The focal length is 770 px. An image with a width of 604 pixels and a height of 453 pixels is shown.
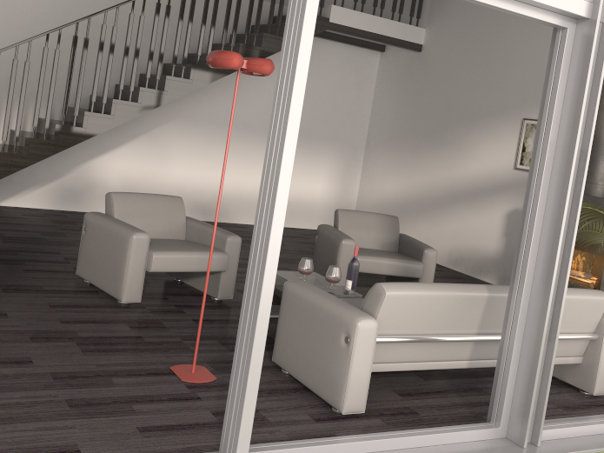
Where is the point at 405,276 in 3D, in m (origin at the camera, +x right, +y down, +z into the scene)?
(0.92, 0.44, 6.89)

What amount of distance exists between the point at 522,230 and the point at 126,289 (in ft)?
9.37

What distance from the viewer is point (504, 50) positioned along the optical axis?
29.0 feet

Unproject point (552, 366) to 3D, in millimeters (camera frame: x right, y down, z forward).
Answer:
(1288, 718, 3969)

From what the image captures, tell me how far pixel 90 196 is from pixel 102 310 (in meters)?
4.38

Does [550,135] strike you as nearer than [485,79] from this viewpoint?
Yes

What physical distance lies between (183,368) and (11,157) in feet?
14.8

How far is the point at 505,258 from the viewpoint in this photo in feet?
28.4

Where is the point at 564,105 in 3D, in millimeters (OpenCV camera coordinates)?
(1343, -616, 3843)

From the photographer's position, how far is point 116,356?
4533 millimetres

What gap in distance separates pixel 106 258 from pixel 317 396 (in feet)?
7.12

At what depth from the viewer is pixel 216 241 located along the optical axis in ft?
20.0

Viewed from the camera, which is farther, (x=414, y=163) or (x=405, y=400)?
(x=414, y=163)

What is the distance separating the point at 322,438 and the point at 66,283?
3.08m

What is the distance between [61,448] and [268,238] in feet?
4.03

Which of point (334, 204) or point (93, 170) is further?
point (334, 204)

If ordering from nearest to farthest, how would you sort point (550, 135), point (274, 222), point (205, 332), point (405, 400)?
point (274, 222) → point (550, 135) → point (405, 400) → point (205, 332)

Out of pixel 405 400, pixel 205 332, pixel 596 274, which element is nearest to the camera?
pixel 405 400

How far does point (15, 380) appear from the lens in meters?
3.96

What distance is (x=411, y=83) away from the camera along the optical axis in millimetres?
10376

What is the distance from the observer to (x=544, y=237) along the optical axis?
3.92 m

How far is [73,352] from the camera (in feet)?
14.7

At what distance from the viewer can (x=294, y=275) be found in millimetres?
5798
